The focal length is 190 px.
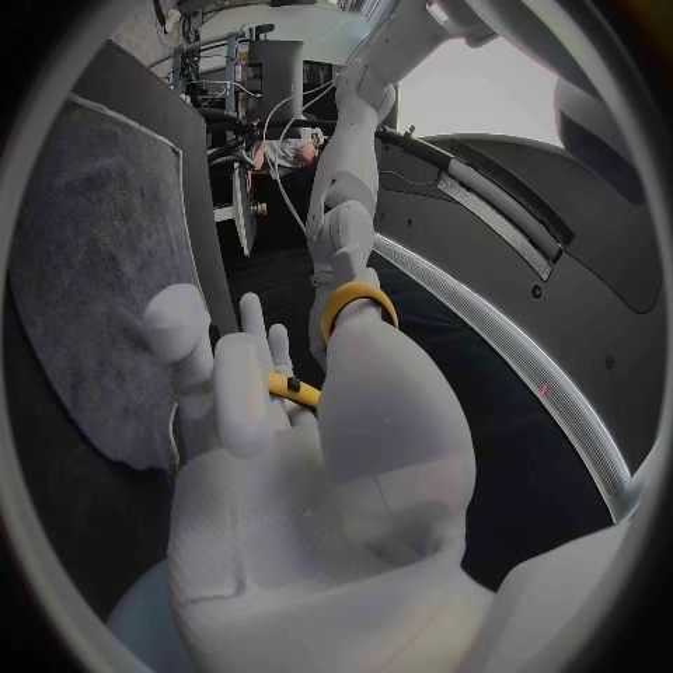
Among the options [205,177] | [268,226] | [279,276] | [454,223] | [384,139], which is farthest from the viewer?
[268,226]

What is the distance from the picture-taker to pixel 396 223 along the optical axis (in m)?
2.09

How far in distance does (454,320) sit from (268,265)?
202.2 centimetres

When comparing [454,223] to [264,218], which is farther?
[264,218]

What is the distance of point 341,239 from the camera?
8.21 inches

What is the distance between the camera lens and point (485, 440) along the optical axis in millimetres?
740

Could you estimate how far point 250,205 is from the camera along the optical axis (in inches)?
53.18

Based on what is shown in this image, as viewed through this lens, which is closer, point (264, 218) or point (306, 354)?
point (306, 354)

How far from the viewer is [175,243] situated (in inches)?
8.90

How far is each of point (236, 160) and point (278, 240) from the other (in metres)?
1.54

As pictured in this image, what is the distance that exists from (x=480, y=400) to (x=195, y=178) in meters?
1.47

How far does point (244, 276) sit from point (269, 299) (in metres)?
0.57

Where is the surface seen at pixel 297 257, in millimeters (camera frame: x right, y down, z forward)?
(-423, -786, 2280)

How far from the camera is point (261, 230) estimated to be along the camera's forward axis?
2351 millimetres

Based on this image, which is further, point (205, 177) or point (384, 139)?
point (384, 139)

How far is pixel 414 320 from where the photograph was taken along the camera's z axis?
146.0 cm

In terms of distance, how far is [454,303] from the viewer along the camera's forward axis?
1.53 meters

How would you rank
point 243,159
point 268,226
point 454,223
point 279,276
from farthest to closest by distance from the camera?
point 268,226, point 279,276, point 454,223, point 243,159

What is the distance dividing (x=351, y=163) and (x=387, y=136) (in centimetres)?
38.9

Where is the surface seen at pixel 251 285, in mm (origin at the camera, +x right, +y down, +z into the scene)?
(-770, -386, 1705)

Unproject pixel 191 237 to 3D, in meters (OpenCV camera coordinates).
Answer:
(-0.271, -0.151, 0.288)

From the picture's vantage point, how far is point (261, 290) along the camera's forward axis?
1631 millimetres

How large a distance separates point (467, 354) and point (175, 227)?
1621 mm
